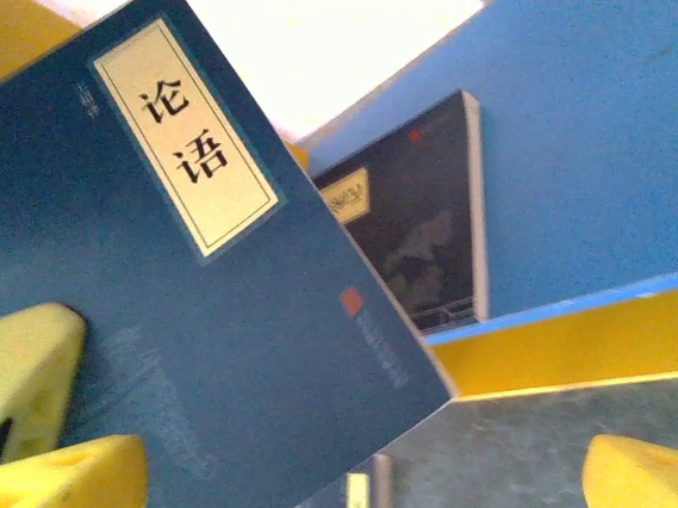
Which side of the image, left or right, is farther from the book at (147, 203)?
Right
Would the book survive a crop that discards everything to the right of the gripper?
Yes
